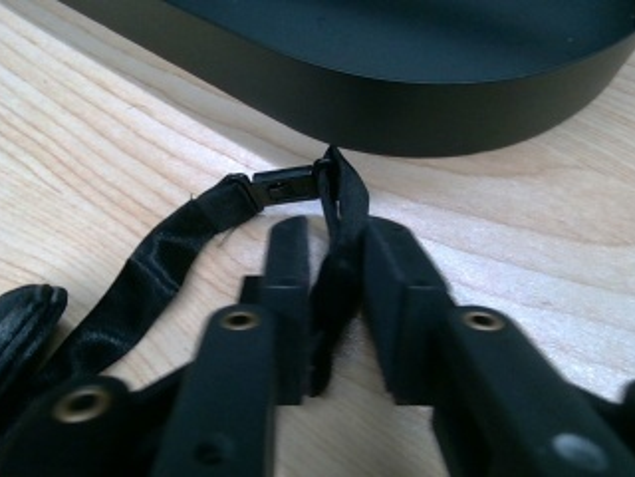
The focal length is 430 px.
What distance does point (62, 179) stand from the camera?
5.18 inches

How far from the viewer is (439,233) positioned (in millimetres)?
118

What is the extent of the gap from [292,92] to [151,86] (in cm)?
5.9

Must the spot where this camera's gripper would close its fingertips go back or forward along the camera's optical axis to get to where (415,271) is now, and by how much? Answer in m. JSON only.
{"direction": "back", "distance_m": 0.037}

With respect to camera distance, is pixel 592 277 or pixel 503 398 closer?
pixel 503 398

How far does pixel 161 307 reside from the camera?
11.0 centimetres

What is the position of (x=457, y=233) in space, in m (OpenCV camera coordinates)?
(0.038, -0.001, 0.118)

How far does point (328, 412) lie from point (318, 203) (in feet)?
0.165

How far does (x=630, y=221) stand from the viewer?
11.8 cm

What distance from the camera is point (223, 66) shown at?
0.424 feet

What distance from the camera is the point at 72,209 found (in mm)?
127

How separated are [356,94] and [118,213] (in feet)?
0.251

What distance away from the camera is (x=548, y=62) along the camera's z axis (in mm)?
140

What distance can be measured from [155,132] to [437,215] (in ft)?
0.301

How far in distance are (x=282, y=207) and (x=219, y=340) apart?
52mm

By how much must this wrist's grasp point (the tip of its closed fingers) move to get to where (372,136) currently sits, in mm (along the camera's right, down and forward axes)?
(11, -35, 9)

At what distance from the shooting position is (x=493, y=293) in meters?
0.111

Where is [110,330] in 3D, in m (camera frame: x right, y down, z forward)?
(-0.050, 0.022, 0.102)

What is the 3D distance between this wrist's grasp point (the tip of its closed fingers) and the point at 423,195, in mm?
33

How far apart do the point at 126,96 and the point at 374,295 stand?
11.5cm

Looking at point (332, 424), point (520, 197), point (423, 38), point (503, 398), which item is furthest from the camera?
point (423, 38)

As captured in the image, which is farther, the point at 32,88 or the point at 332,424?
the point at 32,88

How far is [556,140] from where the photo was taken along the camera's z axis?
0.425 feet

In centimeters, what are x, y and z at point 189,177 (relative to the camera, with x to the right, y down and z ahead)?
(-3.9, -1.8, 13.0)

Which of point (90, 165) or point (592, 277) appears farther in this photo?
point (90, 165)

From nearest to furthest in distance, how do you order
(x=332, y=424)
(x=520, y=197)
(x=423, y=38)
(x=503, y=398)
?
(x=503, y=398) → (x=332, y=424) → (x=520, y=197) → (x=423, y=38)

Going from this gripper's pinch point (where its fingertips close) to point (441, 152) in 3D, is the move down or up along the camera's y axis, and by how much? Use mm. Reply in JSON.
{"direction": "up", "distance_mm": 31}
